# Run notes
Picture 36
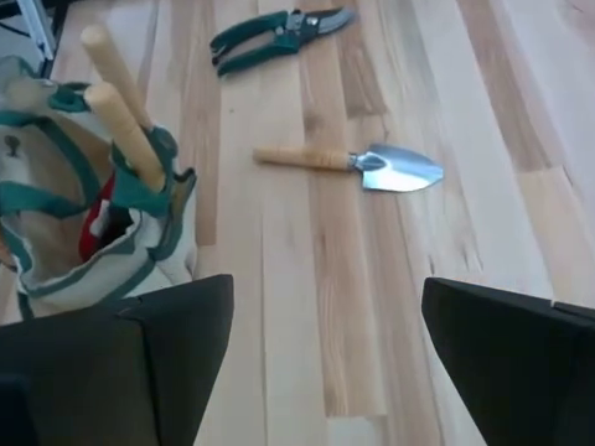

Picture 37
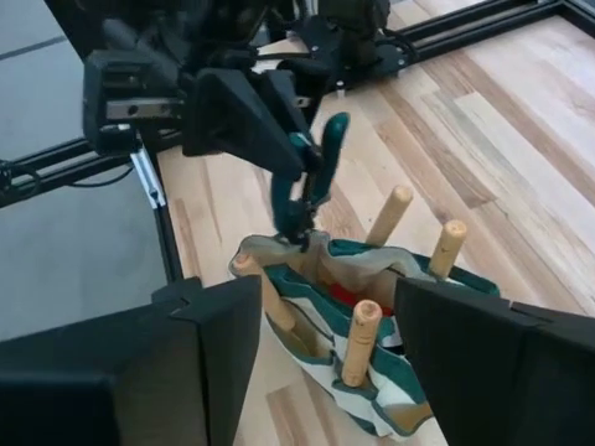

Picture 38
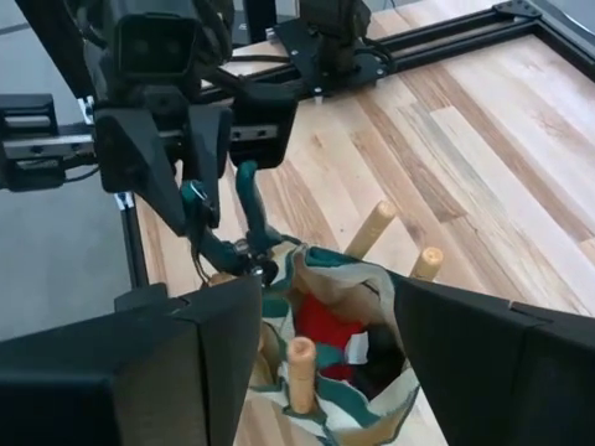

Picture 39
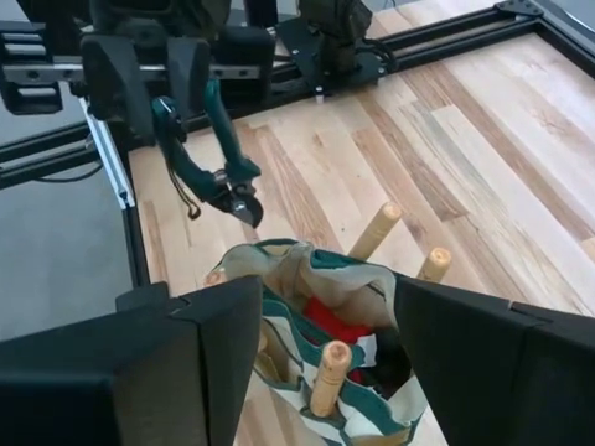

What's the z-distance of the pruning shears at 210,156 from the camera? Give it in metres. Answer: Around 0.589 meters.
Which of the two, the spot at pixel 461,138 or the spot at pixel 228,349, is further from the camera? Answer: The spot at pixel 461,138.
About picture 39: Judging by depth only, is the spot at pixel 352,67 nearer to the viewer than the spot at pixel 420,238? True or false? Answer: False.
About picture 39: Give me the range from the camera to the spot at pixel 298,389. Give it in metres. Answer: Around 0.306 meters.
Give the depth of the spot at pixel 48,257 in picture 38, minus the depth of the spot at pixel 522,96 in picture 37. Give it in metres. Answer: 0.915 meters.
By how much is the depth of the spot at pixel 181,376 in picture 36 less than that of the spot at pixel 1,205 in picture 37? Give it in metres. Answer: 0.529 meters.
